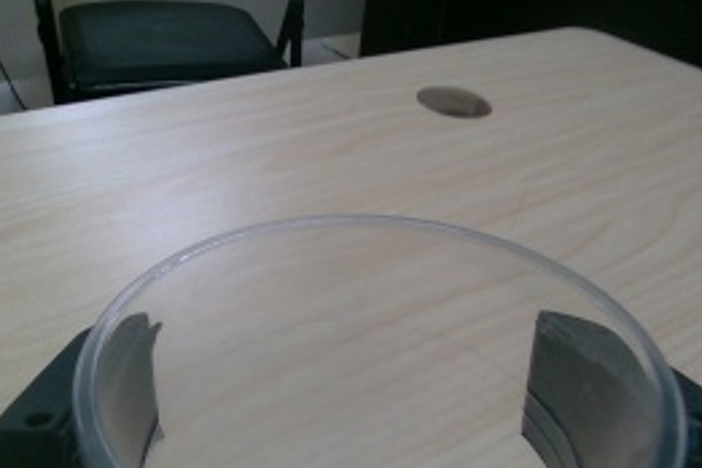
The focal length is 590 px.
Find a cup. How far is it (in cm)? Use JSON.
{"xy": [316, 461], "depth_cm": 17.3}
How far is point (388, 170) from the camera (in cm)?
30.5
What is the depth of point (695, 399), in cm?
7.5
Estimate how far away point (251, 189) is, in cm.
28.0
